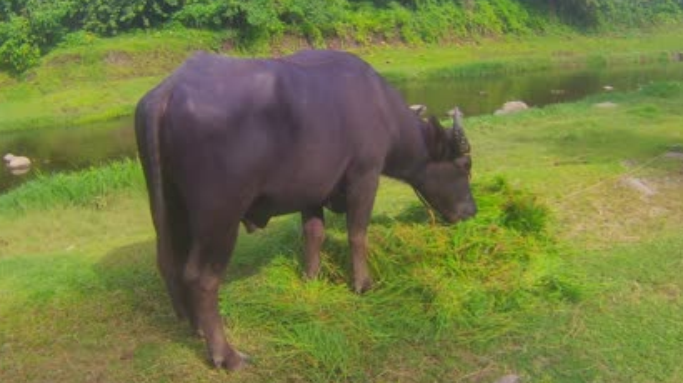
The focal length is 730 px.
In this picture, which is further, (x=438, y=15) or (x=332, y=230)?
(x=438, y=15)

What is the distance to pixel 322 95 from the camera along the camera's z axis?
4571 mm

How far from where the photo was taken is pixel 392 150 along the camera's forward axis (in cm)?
552

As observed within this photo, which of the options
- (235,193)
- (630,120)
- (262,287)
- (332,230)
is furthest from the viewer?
(630,120)

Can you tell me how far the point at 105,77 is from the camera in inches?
940

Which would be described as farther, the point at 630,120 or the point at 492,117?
the point at 492,117

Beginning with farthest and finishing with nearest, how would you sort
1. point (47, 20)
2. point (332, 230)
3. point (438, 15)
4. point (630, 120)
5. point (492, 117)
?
1. point (438, 15)
2. point (47, 20)
3. point (492, 117)
4. point (630, 120)
5. point (332, 230)

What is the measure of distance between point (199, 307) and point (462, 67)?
25.3 m

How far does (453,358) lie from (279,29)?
82.9 ft

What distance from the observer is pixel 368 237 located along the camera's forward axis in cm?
565

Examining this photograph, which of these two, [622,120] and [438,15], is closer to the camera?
[622,120]

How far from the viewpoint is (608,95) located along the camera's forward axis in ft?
58.1

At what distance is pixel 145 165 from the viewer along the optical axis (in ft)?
13.2

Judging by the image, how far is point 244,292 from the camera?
5.14 meters

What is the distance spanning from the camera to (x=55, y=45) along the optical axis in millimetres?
25032

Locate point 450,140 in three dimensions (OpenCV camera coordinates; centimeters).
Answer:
(87, -41, 588)

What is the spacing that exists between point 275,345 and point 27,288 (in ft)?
7.70

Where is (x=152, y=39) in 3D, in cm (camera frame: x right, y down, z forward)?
(-668, -538, 2566)

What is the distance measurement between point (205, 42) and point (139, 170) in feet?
55.1

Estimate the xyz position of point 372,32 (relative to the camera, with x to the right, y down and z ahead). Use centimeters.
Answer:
(135, -704, 3244)

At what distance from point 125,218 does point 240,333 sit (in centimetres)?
472

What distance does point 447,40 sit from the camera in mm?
35307

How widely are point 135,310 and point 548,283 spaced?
2.87 m
